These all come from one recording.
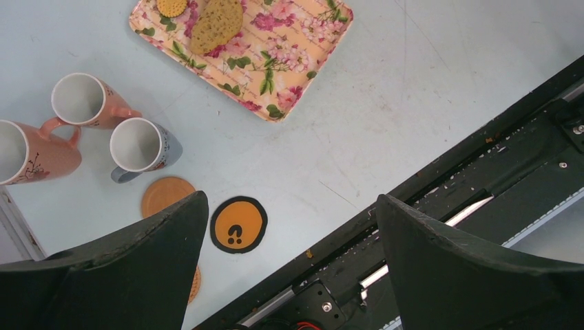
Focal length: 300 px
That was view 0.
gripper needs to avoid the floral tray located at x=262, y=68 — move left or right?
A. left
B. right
B. right
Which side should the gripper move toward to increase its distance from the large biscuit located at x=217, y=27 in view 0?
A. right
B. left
A. right
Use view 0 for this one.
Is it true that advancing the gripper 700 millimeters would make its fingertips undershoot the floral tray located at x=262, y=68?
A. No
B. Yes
A. No
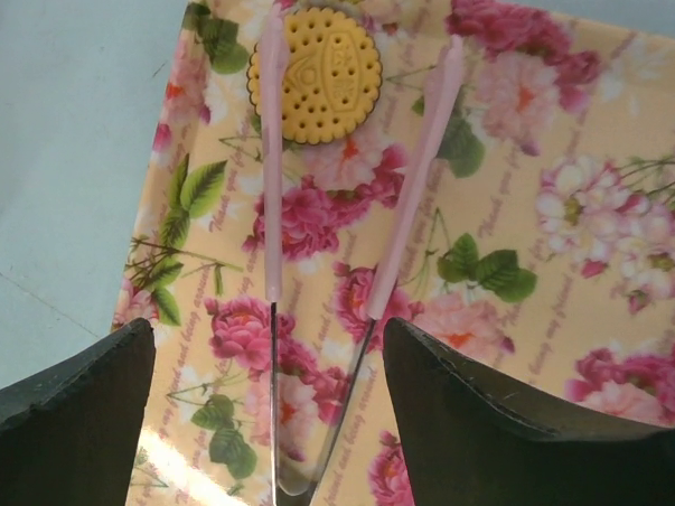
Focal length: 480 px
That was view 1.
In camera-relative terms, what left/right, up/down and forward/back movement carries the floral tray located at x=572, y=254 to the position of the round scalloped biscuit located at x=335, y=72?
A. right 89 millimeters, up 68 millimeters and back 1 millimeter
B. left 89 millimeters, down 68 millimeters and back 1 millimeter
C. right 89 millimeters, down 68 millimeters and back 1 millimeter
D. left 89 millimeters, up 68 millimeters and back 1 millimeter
D. left 89 millimeters, up 68 millimeters and back 1 millimeter
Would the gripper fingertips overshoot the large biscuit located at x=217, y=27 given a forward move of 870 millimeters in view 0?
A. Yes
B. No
A. Yes
